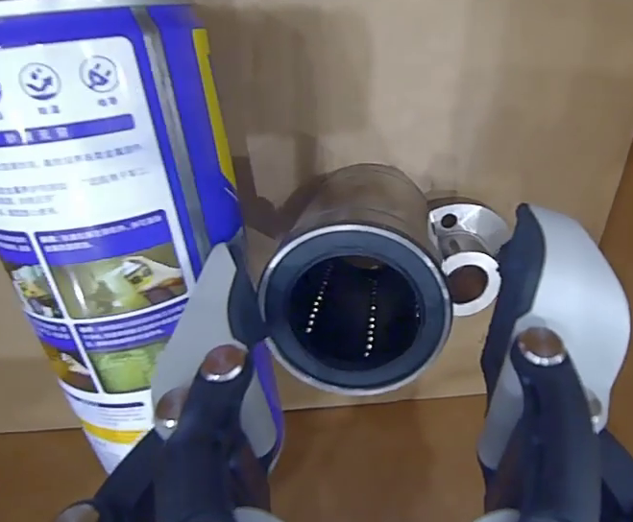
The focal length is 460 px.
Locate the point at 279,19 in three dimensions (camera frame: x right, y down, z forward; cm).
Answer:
(-1.3, -7.6, 14.6)

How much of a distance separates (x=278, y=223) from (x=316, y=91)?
0.051m

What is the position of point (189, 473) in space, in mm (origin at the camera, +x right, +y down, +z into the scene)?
(-20, 33, 76)

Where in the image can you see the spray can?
(77, 161)

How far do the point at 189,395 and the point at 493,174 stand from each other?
0.137m

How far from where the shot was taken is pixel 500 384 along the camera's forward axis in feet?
0.268

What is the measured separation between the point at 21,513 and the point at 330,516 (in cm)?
11.3

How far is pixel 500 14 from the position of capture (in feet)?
0.475

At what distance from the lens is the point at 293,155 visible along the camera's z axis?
16.8 centimetres

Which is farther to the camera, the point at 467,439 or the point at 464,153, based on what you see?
the point at 467,439

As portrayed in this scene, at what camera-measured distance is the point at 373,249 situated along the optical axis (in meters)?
0.106

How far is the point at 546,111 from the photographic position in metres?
0.161

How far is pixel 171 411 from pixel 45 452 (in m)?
0.155

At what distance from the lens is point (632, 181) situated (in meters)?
0.169

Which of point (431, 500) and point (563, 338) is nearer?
point (563, 338)

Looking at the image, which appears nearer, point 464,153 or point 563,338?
point 563,338

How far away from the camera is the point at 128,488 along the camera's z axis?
87 mm

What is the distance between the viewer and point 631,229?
17.1 centimetres
